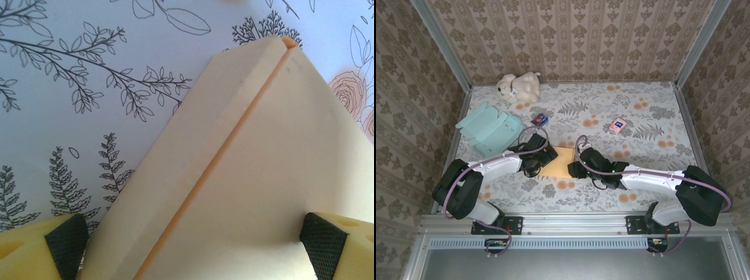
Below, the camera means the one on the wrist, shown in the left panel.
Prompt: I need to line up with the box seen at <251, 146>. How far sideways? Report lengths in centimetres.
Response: 1.9 centimetres to the right.

